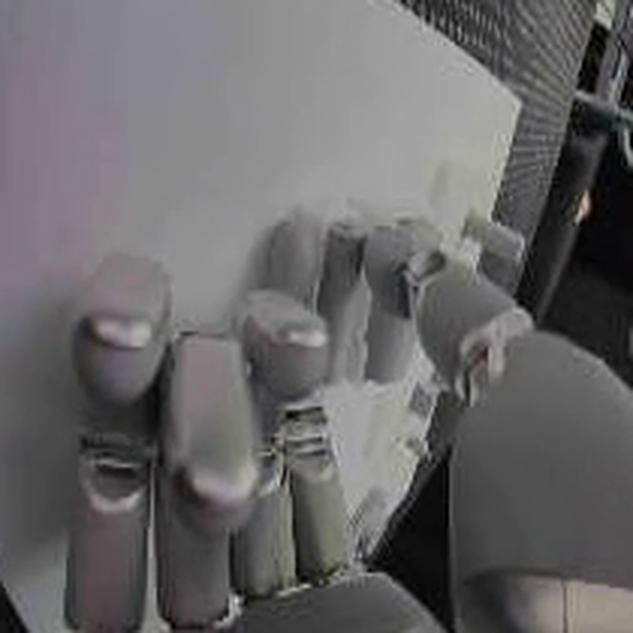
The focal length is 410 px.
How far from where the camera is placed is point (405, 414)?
324mm

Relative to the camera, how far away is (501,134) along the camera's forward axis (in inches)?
11.29

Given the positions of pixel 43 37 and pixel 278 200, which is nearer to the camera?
pixel 43 37

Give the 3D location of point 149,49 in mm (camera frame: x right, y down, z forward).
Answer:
(-37, -46, 78)

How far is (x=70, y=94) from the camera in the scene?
0.069 metres

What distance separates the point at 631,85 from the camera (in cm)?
86.0

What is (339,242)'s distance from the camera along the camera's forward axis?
5.54 inches

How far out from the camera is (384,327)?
16.5 cm

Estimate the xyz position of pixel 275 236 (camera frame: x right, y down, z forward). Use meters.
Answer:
(-0.013, -0.021, 0.132)

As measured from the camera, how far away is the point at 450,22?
18.0 cm

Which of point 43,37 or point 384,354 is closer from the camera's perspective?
point 43,37

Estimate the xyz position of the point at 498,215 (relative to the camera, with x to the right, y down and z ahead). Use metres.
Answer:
(0.184, -0.084, 0.383)

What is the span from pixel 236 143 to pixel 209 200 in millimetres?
14

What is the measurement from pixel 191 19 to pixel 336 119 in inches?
2.47

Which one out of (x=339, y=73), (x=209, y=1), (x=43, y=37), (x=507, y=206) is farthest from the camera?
(x=507, y=206)

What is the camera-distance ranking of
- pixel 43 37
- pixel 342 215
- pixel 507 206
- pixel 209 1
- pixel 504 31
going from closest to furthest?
pixel 43 37 < pixel 209 1 < pixel 342 215 < pixel 504 31 < pixel 507 206

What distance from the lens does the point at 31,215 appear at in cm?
7.1

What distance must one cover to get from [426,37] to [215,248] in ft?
0.390

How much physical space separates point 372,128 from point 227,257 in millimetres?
73

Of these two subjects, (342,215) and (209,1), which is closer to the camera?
(209,1)

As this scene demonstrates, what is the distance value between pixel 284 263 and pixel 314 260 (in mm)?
16

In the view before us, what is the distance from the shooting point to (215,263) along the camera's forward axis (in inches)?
4.56

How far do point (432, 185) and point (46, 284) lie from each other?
0.607ft
